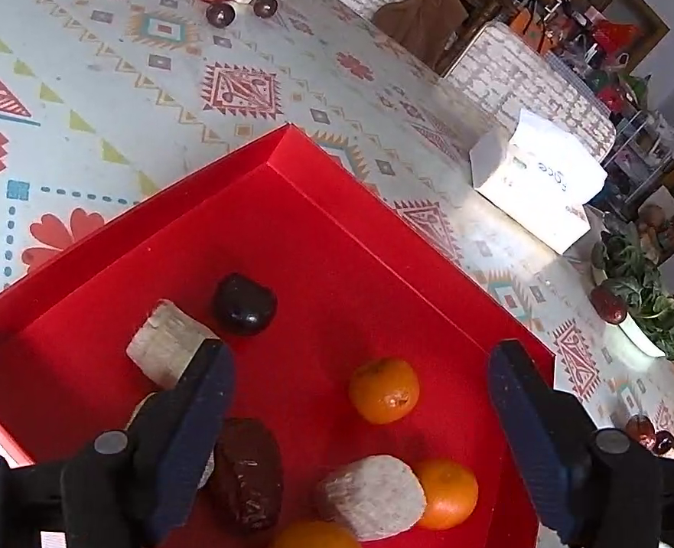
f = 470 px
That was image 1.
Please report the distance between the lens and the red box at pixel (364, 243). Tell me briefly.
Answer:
About 30.3 cm from the camera.
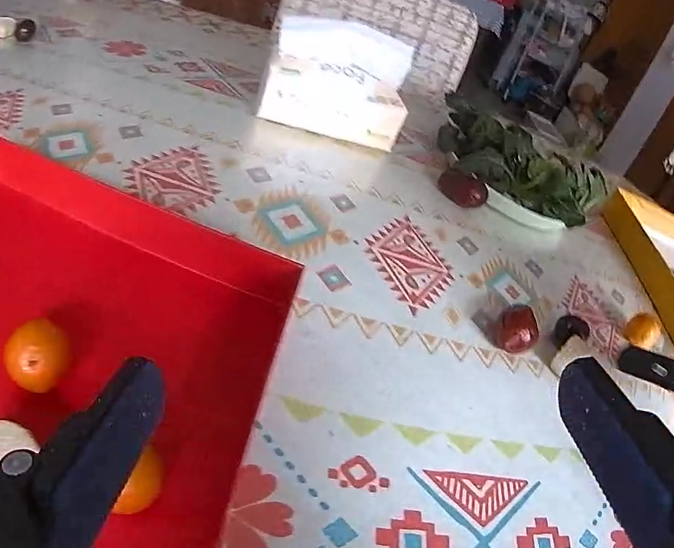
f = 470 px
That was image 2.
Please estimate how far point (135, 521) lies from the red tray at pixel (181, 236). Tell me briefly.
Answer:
Roughly 15.3 cm.
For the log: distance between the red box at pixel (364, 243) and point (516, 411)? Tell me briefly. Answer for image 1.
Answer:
The distance is about 21.6 cm.
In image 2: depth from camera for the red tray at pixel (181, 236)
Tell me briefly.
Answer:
25.3 cm or so.
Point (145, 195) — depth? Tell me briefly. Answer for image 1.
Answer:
Point (145, 195) sits about 23.3 cm away.
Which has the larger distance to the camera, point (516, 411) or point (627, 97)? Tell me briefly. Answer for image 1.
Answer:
Point (627, 97) is the more distant one.
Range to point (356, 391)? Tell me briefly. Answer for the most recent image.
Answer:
I'd estimate 25.3 cm.
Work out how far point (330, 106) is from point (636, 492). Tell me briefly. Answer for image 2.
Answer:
Straight line: 40.9 cm.
